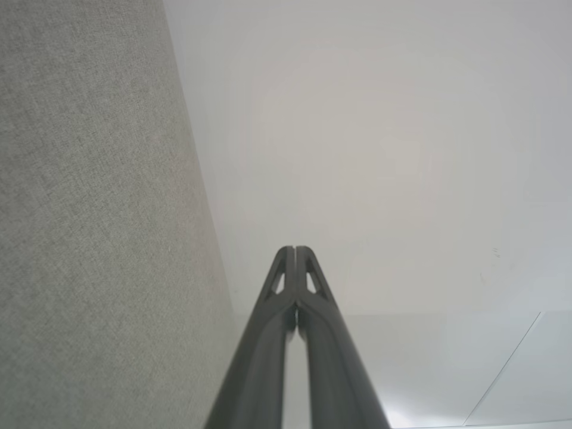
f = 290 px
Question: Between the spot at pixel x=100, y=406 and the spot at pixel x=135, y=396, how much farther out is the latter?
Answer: 1.5 in.

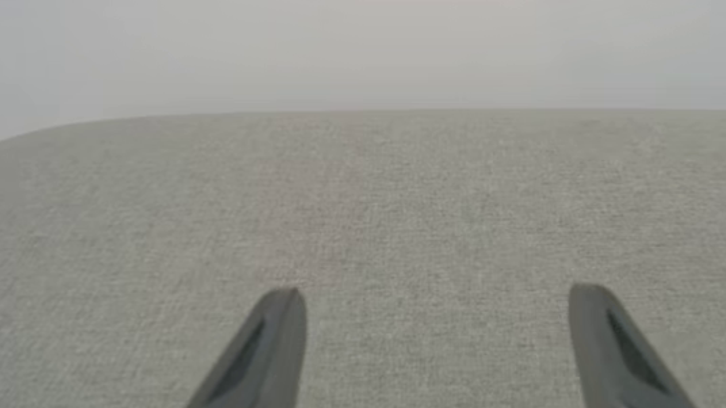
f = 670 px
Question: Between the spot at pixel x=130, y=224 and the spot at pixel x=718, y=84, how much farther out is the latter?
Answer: 8.5 in.

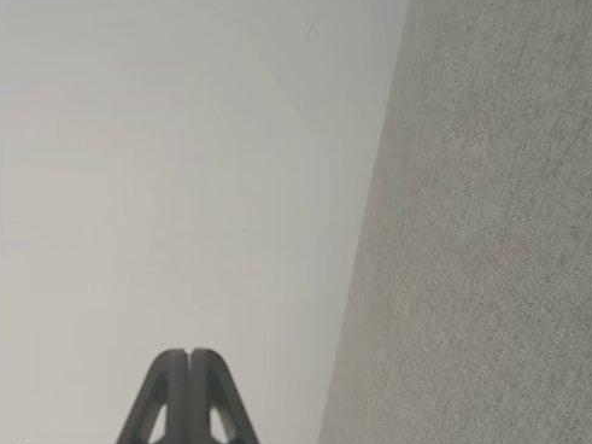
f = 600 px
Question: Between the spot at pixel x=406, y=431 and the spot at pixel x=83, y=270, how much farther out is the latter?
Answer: 8.9 in.

